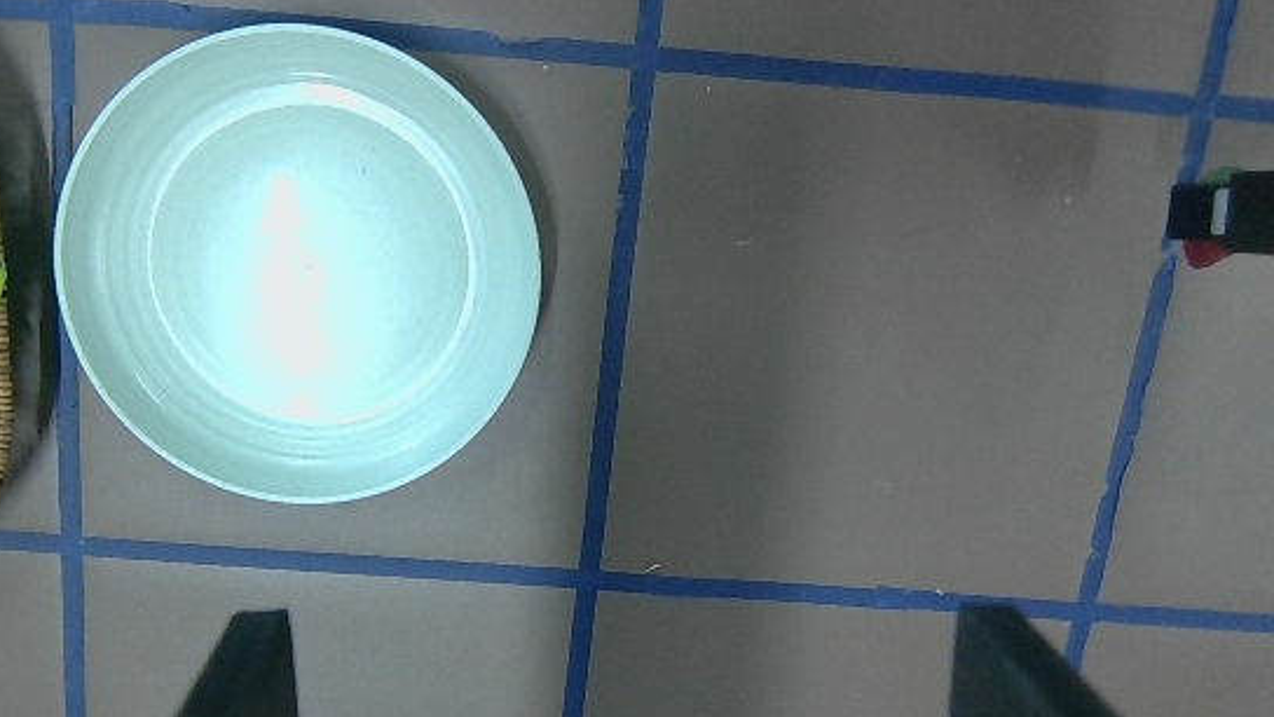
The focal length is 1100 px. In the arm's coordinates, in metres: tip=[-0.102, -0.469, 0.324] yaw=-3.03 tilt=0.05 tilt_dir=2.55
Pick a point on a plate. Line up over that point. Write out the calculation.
Plate: pixel (296, 263)
Going straight down, the gripper lands at: (556, 275)
Error right in the image ≈ -0.110 m
Error up in the image ≈ 0.008 m
Image right, in the arm's axes = (cos(yaw), sin(yaw)) = (cos(-3.03), sin(-3.03)) = (-0.994, -0.111)
Image up, in the arm's axes = (-sin(yaw), cos(yaw)) = (0.111, -0.994)
Move = error right × image right + error up × image up = -0.110 × (-0.994, -0.111) + 0.008 × (0.111, -0.994) = (0.110, 0.004) m
Goal = tip + move = (-0.102, -0.469) + (0.110, 0.004) = (0.008, -0.465) m
Length of the move = √(0.110² + 0.004²) = 0.110 m
Lined up before moving (within 0.02 m)? 0.110 ≥ 0.02, so no
